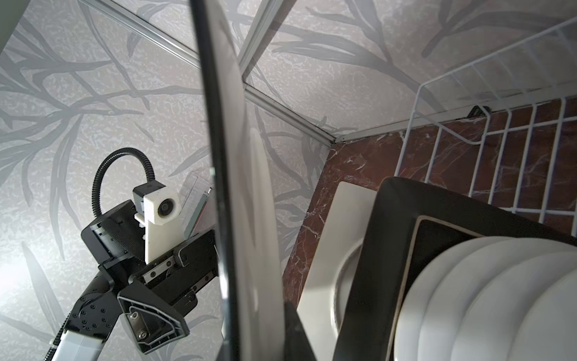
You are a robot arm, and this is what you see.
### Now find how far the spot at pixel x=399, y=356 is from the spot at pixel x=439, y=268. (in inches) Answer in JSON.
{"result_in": 3.0}

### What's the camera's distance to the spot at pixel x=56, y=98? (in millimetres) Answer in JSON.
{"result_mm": 570}

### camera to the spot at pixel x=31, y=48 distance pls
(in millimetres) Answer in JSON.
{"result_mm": 543}

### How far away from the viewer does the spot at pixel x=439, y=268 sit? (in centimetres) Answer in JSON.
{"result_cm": 21.8}

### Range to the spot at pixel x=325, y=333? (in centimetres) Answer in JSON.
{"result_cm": 27.0}

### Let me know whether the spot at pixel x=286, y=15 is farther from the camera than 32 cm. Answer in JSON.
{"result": true}

